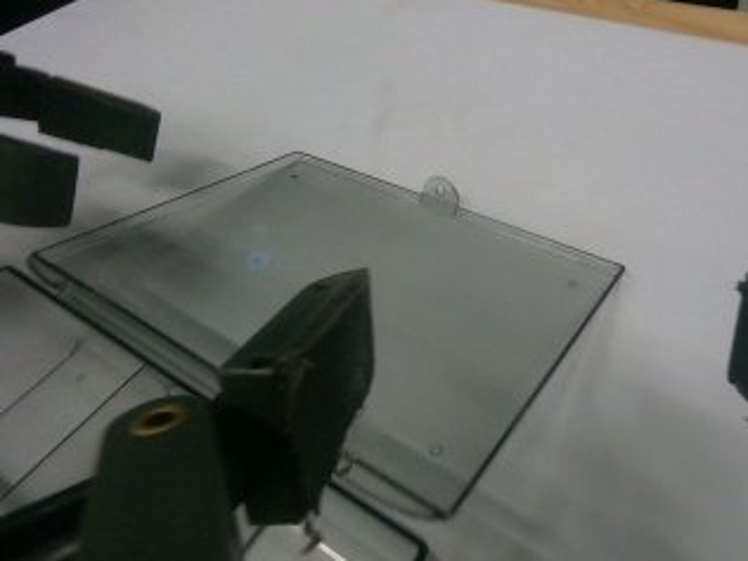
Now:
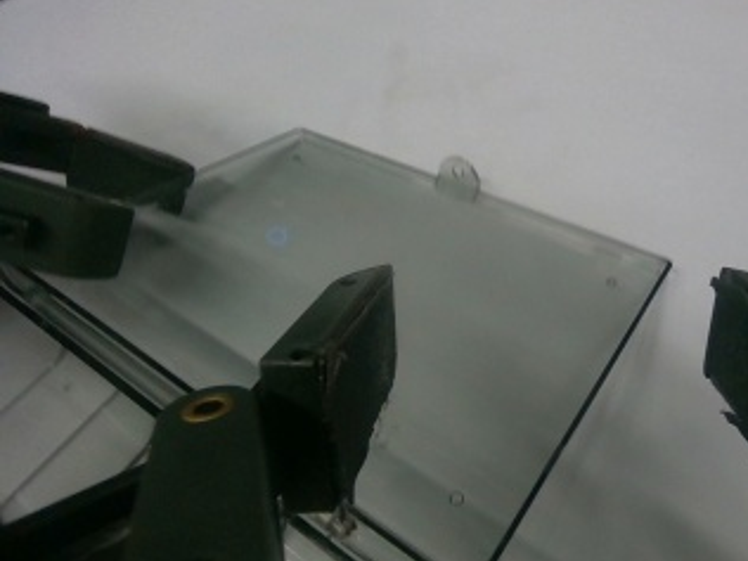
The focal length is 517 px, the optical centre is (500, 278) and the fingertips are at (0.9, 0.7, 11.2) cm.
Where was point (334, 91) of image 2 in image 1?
[329, 118]
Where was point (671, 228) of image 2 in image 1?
[634, 242]
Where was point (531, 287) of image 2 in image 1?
[502, 289]
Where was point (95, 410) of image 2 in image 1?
[107, 398]
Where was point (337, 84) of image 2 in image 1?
[332, 112]
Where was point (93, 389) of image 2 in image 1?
[107, 376]
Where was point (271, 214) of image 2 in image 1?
[269, 227]
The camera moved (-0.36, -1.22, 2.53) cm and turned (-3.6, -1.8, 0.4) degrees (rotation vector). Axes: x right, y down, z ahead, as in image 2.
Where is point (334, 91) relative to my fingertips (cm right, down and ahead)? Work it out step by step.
Match in image 1: (329, 118)
Lens distortion: small
Corrected for the turn = (329, 118) rotated by (3.6, 1.8, -0.4) degrees = (342, 85)
Shift in x = 342 - 334 = 8 px, too small to triangulate
Estimated depth ~ 26.8 cm
Right of the camera = (x - centre x) * depth / focal length = (334 - 500) * 26.8 / 517 = -8.6 cm
Down from the camera = (y - centre y) * depth / focal length = (91 - 278) * 26.8 / 517 = -9.7 cm
Offset = (right, down, depth) - fingertips = (-8.6, -9.7, 26.8) - (0.9, 0.7, 11.2) = (-9.5, -10.4, 15.6) cm
Between the fingers? no
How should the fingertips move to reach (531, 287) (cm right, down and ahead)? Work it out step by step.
Match in image 1: (502, 289)
Lens distortion: small
Corrected for the turn = (502, 289) rotated by (3.6, 1.8, -0.4) degrees = (518, 256)
Shift in y = 256 - 287 = -31 px
Pixels from centre = 256 - 278 = -22 px
Depth = (focal length * move down - pixels from centre * move ahead) / shift = (517 * (-1.22) - (-22) * 2.53) / (-31) = (-630.74 - (-55.66)) / (-31) = -575.08 / (-31) = 18.6 cm
Right of the camera = (x - centre x) * depth / focal length = (531 - 500) * 18.6 / 517 = 1.1 cm
Down from the camera = (y - centre y) * depth / focal length = (287 - 278) * 18.6 / 517 = 0.3 cm
Offset = (right, down, depth) - fingertips = (1.1, 0.3, 18.6) - (0.9, 0.7, 11.2) = (0.2, -0.4, 7.4) cm
Between the fingers? no
